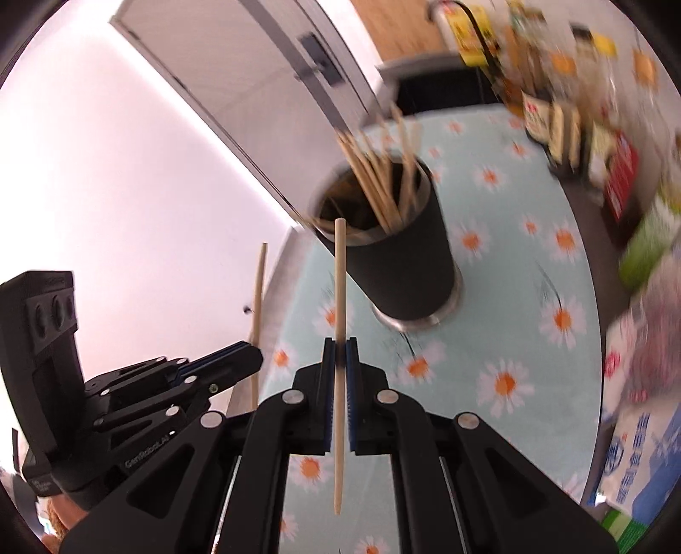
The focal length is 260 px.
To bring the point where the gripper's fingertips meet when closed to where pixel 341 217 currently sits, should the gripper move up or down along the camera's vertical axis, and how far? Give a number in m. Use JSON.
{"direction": "up", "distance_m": 0.098}

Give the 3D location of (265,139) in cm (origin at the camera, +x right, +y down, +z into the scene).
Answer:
(-40.4, -79.5, 125.3)

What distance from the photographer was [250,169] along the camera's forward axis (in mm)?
1483

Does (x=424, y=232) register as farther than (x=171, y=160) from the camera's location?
No

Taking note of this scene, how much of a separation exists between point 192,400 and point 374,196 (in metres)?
0.211

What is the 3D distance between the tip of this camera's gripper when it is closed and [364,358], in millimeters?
183

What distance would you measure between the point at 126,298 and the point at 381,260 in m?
1.295

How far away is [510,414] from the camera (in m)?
0.191

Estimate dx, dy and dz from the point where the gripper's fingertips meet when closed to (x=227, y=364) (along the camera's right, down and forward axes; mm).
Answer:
(-66, 11, 8)

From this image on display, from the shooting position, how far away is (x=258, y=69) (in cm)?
86.0

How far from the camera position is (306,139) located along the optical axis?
1.220 meters

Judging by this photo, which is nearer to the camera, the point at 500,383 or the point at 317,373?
the point at 317,373

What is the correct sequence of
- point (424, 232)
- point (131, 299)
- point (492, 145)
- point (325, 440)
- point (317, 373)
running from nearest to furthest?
1. point (325, 440)
2. point (317, 373)
3. point (424, 232)
4. point (492, 145)
5. point (131, 299)

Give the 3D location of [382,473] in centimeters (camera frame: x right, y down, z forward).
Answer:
(4.7, 20.1, 22.0)

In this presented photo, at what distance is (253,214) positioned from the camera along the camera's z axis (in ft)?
5.272

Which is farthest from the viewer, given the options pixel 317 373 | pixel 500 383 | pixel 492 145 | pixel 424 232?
pixel 492 145

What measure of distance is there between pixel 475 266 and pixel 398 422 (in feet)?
0.901

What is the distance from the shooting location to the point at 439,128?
0.454 m

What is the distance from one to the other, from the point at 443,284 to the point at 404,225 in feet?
0.356

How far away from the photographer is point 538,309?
0.224 metres

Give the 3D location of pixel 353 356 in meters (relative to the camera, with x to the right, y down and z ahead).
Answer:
(0.006, 0.030, 0.104)

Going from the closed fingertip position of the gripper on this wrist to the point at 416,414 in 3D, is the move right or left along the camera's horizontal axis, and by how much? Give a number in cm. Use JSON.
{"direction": "right", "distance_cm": 2.2}

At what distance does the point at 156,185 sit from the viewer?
1.034 meters

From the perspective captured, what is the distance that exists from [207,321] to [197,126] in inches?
45.59

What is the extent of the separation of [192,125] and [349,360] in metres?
1.636

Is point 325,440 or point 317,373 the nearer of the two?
point 325,440

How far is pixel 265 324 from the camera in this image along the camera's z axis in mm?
1668
